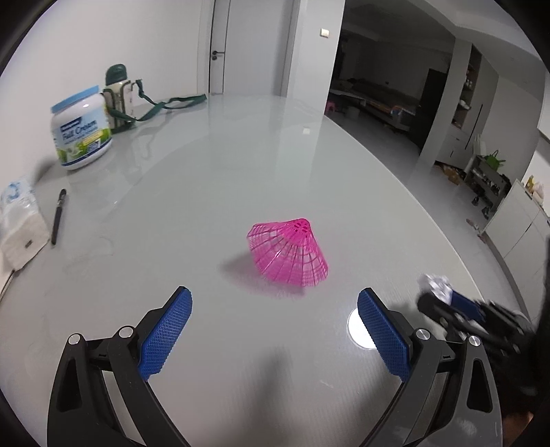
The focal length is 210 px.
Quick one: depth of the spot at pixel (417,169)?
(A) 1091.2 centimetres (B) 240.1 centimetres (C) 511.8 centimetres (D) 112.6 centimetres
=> B
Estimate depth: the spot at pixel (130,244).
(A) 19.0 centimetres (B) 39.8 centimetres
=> A
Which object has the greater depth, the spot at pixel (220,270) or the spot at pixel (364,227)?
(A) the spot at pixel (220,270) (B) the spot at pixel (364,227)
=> B
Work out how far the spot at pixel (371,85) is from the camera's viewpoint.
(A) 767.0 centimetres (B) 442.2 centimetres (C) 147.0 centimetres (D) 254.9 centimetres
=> B
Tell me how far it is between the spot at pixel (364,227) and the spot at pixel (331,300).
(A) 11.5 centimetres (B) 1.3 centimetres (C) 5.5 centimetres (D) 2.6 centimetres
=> A
